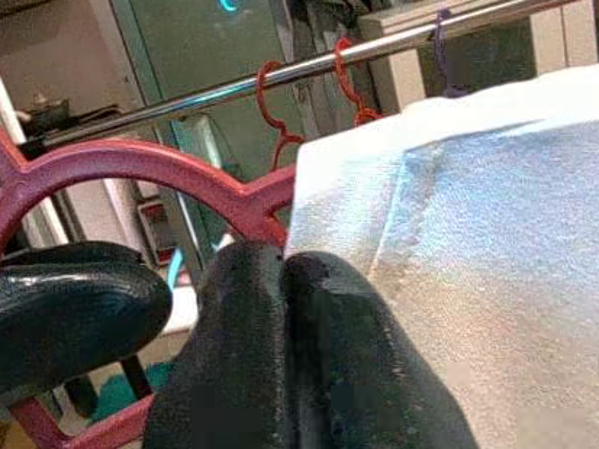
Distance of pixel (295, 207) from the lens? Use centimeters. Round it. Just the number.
10
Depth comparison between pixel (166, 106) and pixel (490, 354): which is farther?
pixel (166, 106)
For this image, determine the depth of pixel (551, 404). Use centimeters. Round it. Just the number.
10
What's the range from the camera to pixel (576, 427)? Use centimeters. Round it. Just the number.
10
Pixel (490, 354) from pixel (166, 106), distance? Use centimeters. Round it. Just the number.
64
